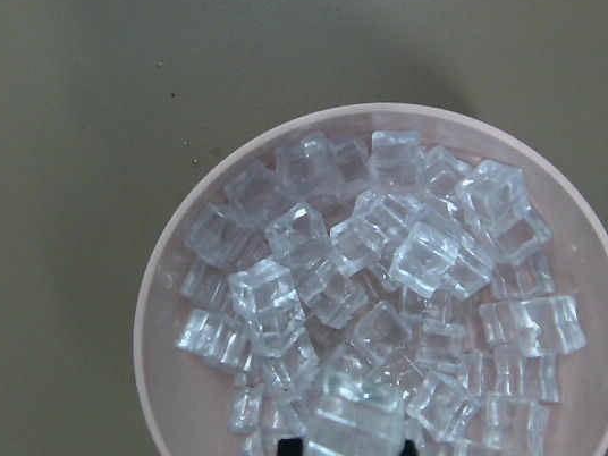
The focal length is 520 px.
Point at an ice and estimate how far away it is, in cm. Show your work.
Location: (427, 254)
Endpoints: (407, 286), (440, 231)
Size in pixels = sqrt((440 - 407)**2 + (286 - 231)**2) = 64 px
Actual size ~ 2.9 cm
Depth = focal length * actual size / size in pixels = 520 * 2.9 / 64 = 23.6 cm
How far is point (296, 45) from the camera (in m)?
0.29
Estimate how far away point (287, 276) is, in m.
0.25
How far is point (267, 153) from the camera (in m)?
0.22
